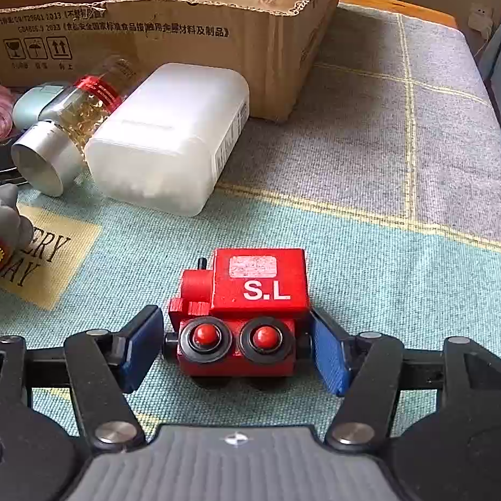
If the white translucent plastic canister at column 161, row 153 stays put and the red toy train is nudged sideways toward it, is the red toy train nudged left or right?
Left

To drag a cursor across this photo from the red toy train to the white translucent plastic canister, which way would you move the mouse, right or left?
Left

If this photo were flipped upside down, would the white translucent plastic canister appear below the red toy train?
Yes

